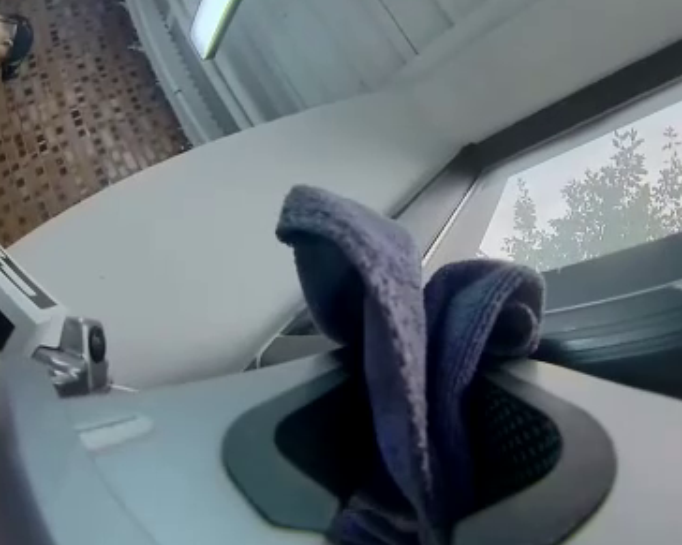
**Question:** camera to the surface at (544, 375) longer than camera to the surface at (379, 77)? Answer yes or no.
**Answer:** No

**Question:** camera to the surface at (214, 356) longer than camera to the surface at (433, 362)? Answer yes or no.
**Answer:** Yes

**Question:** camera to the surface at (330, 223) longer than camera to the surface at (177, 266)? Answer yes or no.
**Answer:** No

